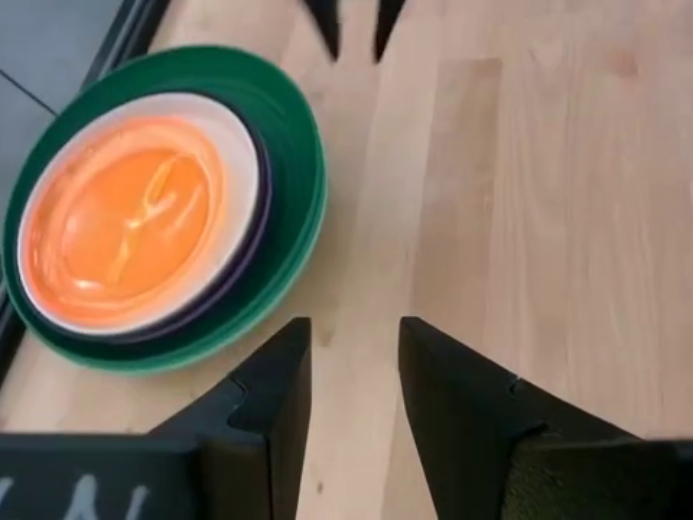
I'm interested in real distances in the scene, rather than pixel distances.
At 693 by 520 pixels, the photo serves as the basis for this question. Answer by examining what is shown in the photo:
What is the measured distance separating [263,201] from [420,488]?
0.647ft

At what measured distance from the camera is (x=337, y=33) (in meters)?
0.265

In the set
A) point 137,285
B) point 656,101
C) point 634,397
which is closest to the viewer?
point 634,397

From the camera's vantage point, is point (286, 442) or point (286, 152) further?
point (286, 152)

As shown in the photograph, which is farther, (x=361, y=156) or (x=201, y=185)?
(x=361, y=156)

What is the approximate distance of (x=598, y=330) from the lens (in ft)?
0.934

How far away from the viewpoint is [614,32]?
0.374 metres

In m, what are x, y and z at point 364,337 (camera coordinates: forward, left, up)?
(0.309, -0.011, -0.051)

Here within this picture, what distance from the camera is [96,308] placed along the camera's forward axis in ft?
0.955

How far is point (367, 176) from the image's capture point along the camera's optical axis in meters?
0.360

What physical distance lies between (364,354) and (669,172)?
0.231 meters

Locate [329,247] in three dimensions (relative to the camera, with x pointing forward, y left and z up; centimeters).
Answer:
(34.0, 1.3, 0.9)

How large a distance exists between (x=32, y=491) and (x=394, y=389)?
10.66 inches

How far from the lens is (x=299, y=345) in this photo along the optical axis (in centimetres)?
8.8

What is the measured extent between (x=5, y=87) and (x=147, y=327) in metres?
2.359

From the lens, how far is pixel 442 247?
0.324 metres

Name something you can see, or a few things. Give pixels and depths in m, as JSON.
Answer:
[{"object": "orange plate", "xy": [123, 217], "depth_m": 0.327}]

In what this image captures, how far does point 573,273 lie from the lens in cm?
30.1
